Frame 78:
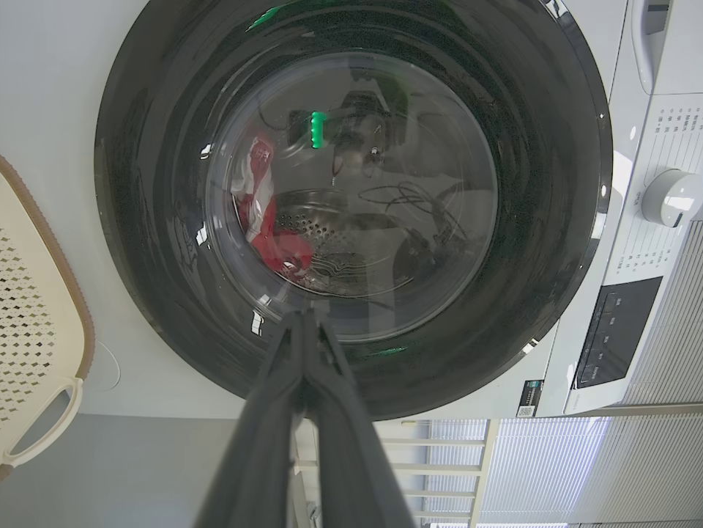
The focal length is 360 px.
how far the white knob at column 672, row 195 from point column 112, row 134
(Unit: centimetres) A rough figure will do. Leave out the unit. 53
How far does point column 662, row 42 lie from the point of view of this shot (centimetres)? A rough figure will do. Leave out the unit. 32
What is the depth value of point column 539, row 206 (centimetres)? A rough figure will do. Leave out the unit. 33
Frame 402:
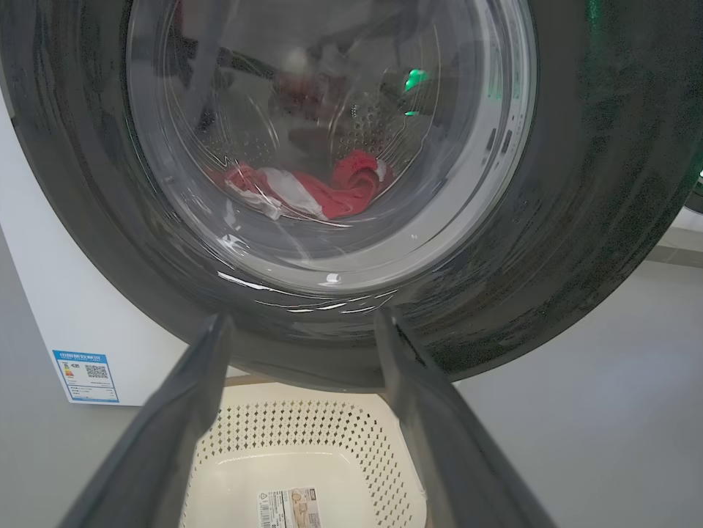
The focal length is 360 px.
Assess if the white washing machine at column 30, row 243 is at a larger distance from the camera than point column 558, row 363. nope
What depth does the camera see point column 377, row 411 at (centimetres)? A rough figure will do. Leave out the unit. 47
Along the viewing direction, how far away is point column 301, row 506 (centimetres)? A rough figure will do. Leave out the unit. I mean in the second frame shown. 45
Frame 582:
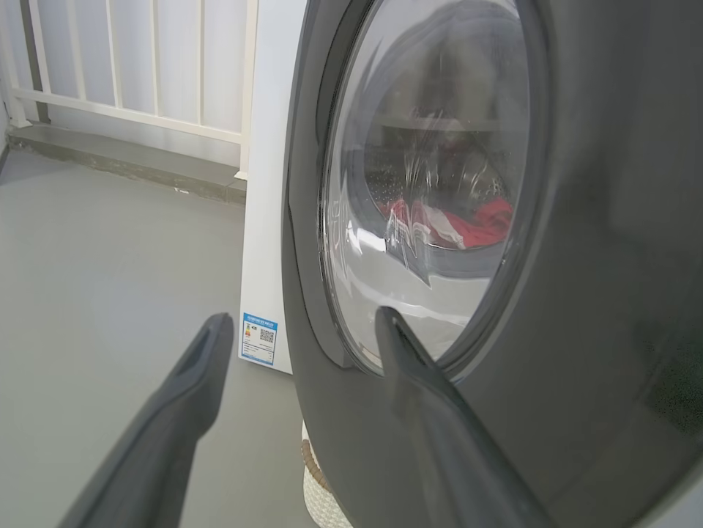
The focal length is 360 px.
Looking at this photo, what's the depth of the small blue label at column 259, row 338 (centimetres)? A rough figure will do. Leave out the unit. 62
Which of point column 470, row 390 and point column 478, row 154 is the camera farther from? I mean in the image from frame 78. point column 470, row 390
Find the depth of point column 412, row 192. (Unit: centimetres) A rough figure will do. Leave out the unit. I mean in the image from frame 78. 38
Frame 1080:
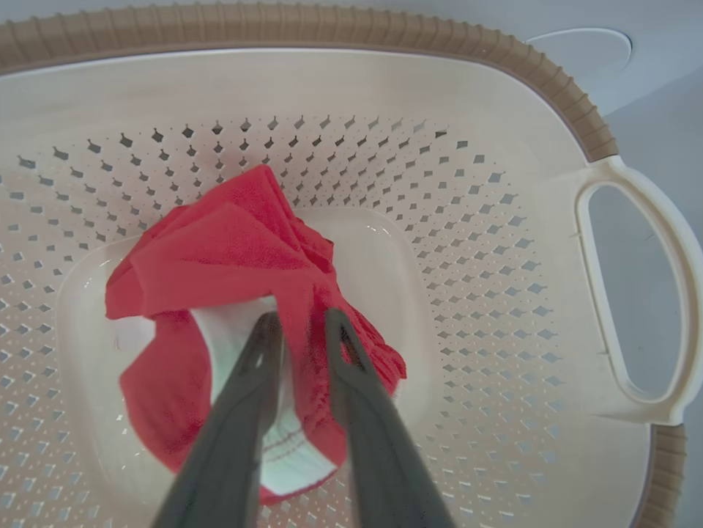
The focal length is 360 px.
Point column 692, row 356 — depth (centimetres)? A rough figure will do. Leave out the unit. 14
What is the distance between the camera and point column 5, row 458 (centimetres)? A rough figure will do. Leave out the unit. 14
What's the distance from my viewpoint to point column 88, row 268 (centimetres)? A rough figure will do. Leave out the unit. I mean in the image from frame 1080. 18
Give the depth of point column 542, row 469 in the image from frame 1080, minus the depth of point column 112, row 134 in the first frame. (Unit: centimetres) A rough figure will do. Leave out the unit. -10
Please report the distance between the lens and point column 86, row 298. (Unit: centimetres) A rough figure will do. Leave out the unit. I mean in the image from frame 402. 36
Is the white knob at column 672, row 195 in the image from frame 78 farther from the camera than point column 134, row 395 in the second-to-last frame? nope
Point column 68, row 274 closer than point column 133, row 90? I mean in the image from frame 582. yep
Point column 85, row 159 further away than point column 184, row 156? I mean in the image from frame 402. nope
